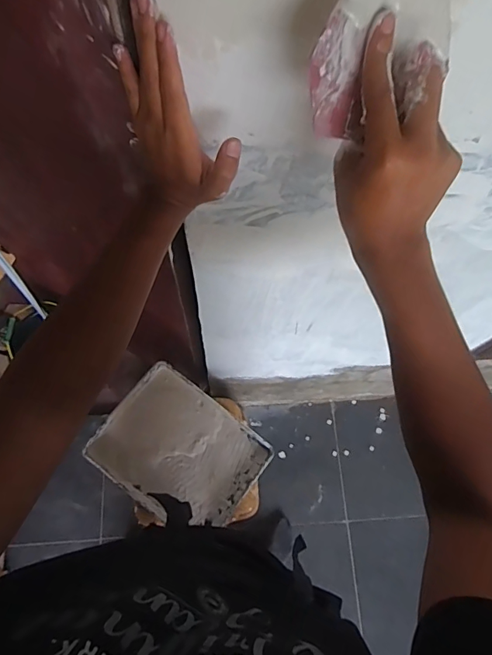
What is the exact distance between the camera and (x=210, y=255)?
601 mm

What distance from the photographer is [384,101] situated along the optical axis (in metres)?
0.274

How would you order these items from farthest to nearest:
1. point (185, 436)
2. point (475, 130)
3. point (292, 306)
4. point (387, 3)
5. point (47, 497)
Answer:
point (47, 497), point (185, 436), point (292, 306), point (475, 130), point (387, 3)

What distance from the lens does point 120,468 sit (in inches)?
38.57

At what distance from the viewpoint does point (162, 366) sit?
3.490 ft

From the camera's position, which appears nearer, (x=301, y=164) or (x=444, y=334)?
(x=444, y=334)

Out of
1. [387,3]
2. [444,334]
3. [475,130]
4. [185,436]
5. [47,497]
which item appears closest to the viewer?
[387,3]

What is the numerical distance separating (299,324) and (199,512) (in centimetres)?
48.3

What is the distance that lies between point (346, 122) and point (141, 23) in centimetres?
15.8

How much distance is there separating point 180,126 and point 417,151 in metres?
0.182

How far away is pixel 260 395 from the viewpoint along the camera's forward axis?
1.428m

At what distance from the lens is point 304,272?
66.2 centimetres

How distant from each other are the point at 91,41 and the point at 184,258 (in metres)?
0.293

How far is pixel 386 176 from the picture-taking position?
11.05 inches

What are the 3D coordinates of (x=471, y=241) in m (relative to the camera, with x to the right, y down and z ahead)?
(0.310, -0.118, 0.600)

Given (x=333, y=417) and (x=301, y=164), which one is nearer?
(x=301, y=164)

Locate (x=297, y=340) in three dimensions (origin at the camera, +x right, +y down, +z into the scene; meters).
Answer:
(0.108, 0.027, 0.922)

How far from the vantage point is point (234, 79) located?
1.148ft

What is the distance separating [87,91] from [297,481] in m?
1.302

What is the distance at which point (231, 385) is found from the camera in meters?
1.284

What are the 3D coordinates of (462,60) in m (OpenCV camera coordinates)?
(0.168, -0.207, 0.339)

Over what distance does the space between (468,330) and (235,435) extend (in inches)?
22.30

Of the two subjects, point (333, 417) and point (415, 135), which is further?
point (333, 417)
